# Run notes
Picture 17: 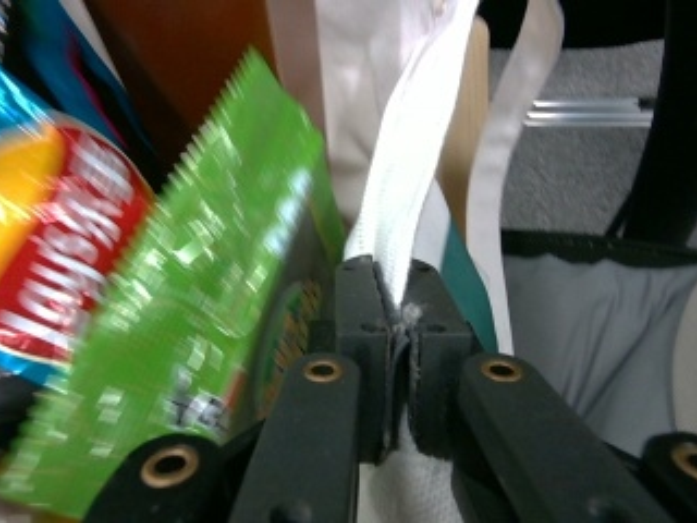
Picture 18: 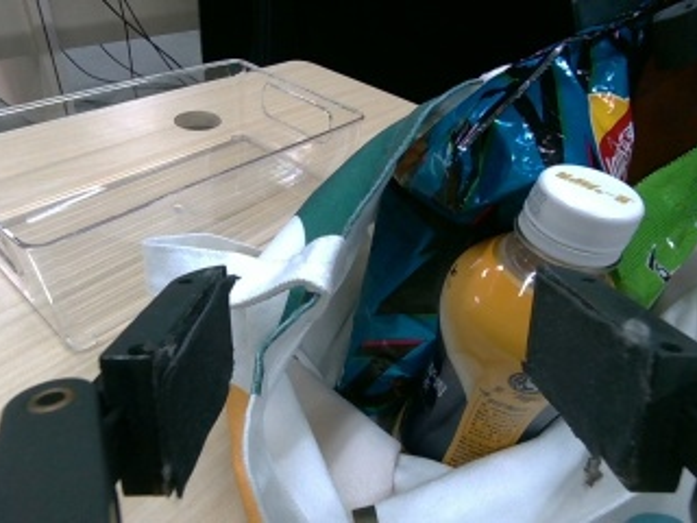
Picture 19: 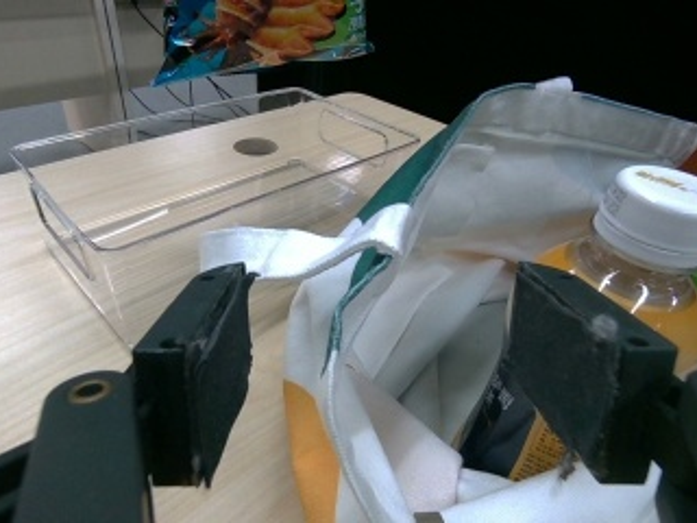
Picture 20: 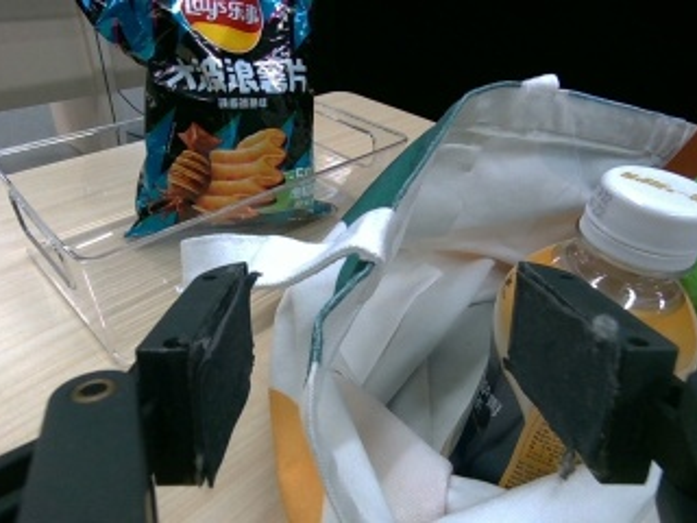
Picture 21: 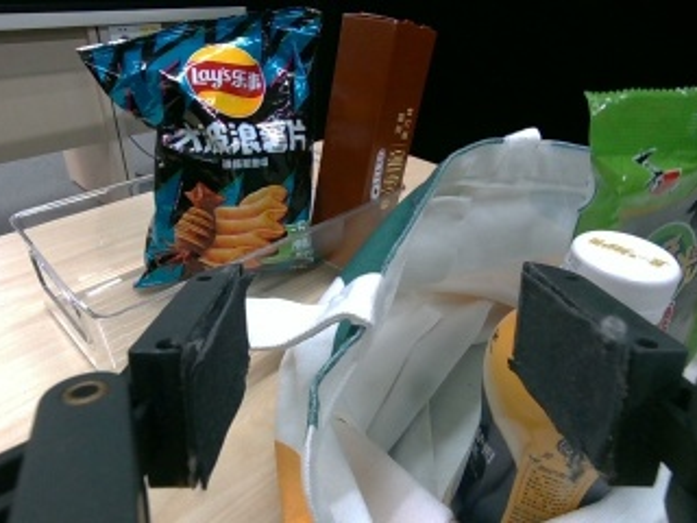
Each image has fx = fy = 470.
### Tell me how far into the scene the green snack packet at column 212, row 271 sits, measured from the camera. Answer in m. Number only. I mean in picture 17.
0.124

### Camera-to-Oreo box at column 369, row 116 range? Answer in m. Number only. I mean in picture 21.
0.341

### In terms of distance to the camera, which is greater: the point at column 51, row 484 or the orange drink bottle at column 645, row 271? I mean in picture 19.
orange drink bottle at column 645, row 271

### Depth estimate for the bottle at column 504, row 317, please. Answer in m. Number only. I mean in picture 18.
0.147

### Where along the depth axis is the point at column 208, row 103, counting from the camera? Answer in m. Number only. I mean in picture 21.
0.314

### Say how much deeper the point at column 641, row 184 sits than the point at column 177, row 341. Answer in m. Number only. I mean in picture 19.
0.062

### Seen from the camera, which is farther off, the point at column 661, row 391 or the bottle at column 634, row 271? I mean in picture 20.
bottle at column 634, row 271

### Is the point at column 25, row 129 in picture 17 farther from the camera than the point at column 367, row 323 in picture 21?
no

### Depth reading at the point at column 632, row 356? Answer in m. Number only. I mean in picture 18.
0.070

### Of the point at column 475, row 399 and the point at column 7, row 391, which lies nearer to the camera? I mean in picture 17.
point at column 475, row 399

